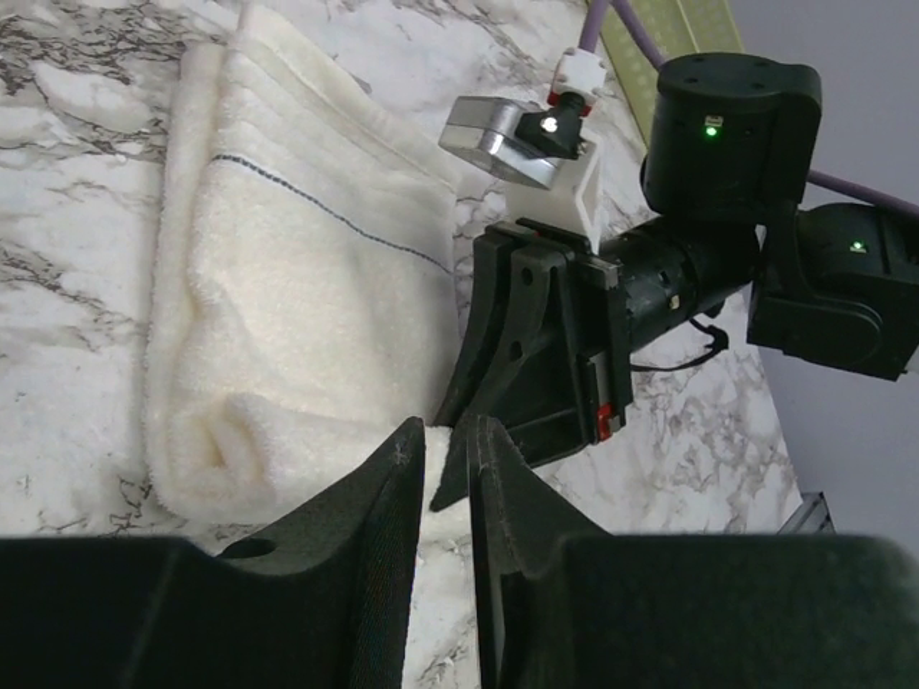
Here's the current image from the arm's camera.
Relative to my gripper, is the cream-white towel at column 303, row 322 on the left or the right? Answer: left
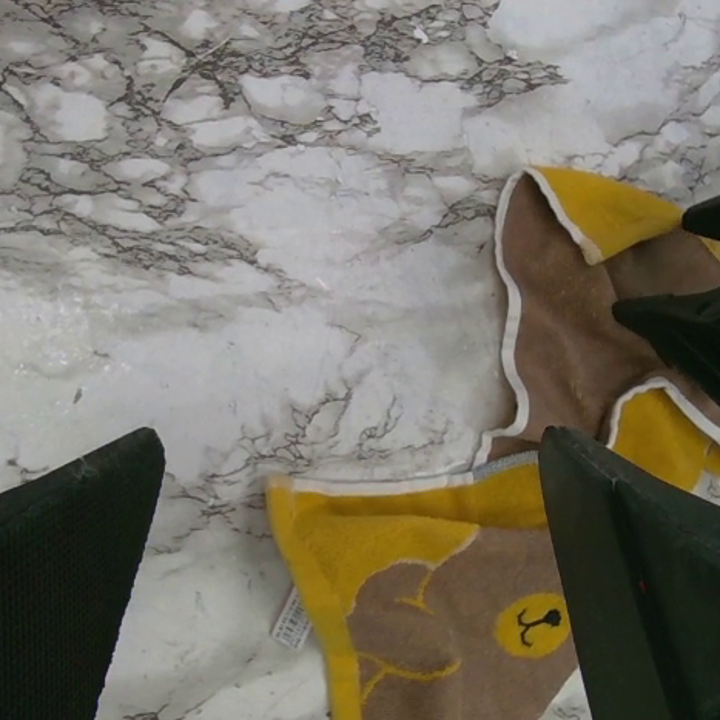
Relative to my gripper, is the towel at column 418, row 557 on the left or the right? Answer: right
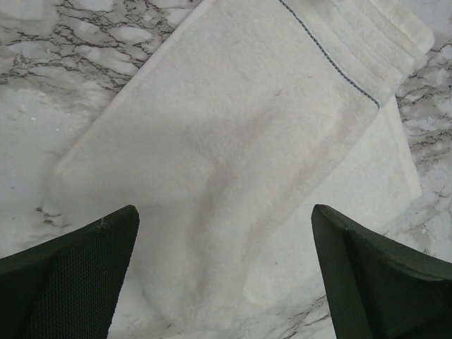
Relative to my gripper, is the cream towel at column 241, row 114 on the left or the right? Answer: right
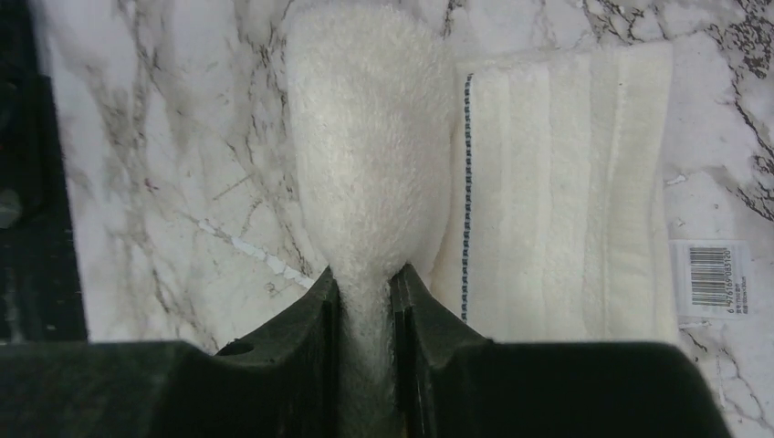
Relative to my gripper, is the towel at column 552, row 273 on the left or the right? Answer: right
